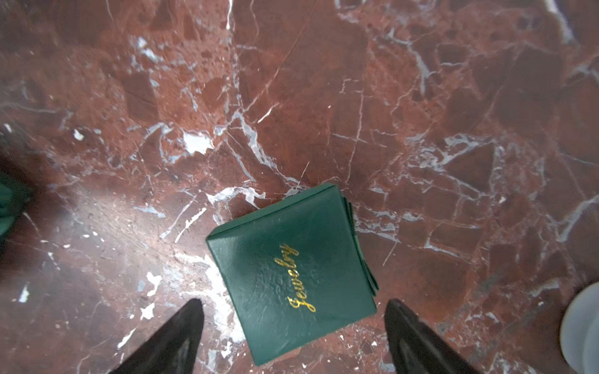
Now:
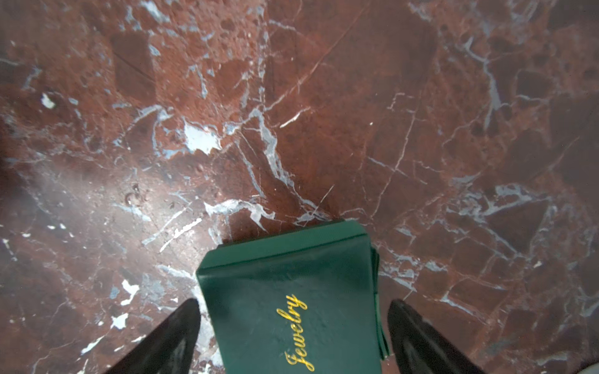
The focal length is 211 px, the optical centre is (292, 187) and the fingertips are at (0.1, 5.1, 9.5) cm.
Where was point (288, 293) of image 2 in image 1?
[280, 243]
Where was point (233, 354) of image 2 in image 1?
[247, 308]
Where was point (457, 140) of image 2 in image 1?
[402, 107]
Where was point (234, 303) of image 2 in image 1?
[240, 259]
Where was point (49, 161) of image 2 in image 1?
[82, 181]
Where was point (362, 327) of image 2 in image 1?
[348, 265]
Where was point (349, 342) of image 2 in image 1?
[340, 280]
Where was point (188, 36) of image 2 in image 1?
[178, 67]
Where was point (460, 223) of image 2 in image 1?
[423, 175]
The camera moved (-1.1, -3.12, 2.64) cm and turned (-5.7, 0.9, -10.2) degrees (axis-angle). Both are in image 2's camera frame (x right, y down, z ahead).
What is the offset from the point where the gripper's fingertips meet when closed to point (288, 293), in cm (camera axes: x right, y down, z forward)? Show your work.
Match in image 1: (280, 243)
Lens distortion: small
With the camera's turn undone = (280, 243) rotated by (5.7, -0.9, 10.2) degrees = (269, 218)
Disparity in y = 218 - 293 = -75 px
Pixels from centre = 218 - 187 = 31 px
Depth = (focal length × move down - pixels from centre × move ahead) / disparity = (211 × (-3.12) - 31 × 2.64) / (-75) = (-658.32 - 81.84) / (-75) = -740.16 / (-75) = 9.9 cm
Right of the camera ≈ -0.2 cm
Down from the camera ≈ 4.6 cm
From the fingertips = (right, down, depth) - fingertips = (-0.2, 4.6, 9.9) - (0.1, 5.1, 9.5) = (-0.3, -0.5, 0.4) cm
Is that point where the fingertips would close? maybe
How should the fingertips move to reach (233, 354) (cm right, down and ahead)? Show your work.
Match in image 1: (247, 308)
Lens distortion: small
With the camera's turn undone = (247, 308) rotated by (5.7, -0.9, 10.2) degrees = (228, 273)
Disparity in y = 273 - 354 = -81 px
Pixels from centre = 273 - 187 = 86 px
Depth = (focal length × move down - pixels from centre × move ahead) / disparity = (211 × (-3.12) - 86 × 2.64) / (-81) = (-658.32 - 227.04) / (-81) = -885.36 / (-81) = 10.9 cm
Right of the camera ≈ -3.0 cm
Down from the camera ≈ 8.1 cm
From the fingertips = (right, down, depth) - fingertips = (-3.0, 8.1, 10.9) - (0.1, 5.1, 9.5) = (-3.1, 3.0, 1.4) cm
Is that point where the fingertips would close? no
